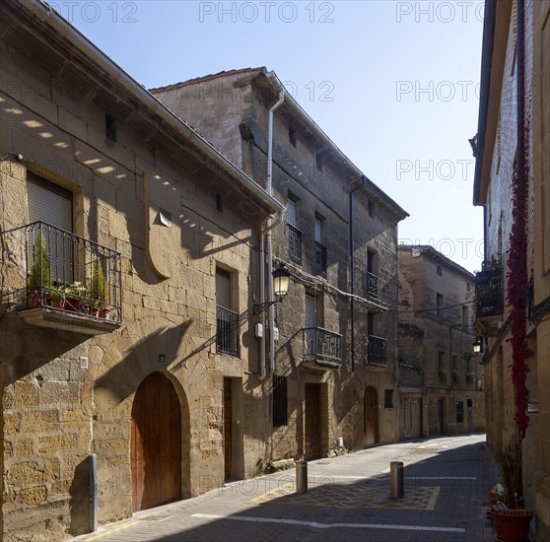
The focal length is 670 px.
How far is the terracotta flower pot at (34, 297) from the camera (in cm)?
686.7
